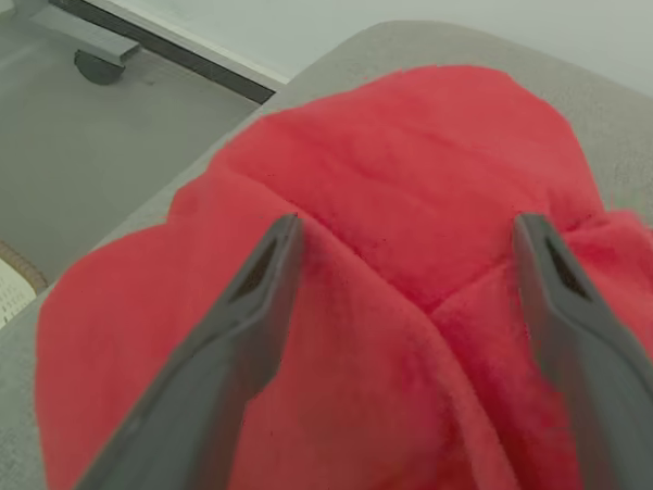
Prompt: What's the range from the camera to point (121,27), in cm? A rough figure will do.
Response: 81 cm

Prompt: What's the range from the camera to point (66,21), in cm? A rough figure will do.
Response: 78 cm

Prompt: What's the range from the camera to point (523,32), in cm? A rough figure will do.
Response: 50 cm

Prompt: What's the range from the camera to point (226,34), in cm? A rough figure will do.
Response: 72 cm

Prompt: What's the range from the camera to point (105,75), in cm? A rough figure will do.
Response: 80 cm

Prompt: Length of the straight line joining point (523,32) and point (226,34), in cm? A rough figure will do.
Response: 40 cm

